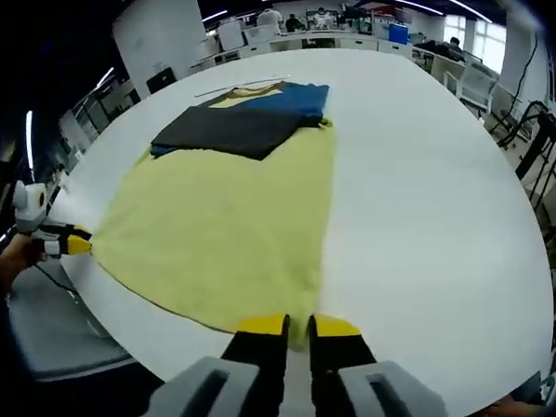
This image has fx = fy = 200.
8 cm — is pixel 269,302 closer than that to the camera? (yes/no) No.
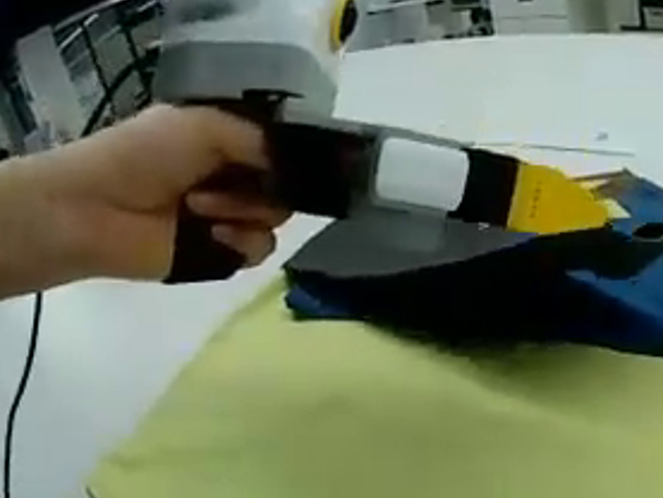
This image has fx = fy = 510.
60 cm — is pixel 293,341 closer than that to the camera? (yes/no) Yes.
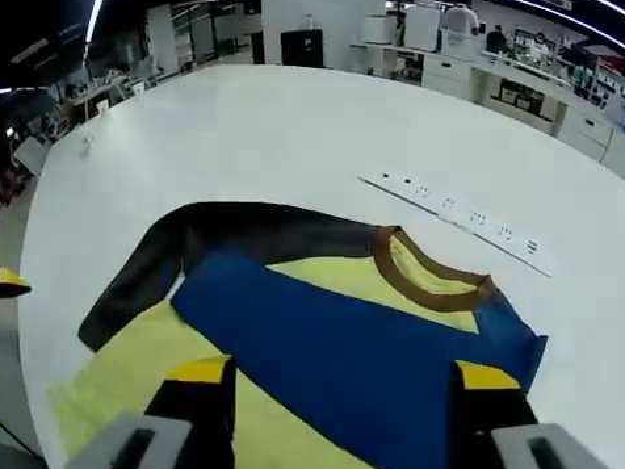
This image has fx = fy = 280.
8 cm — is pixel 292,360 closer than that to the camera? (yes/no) No.
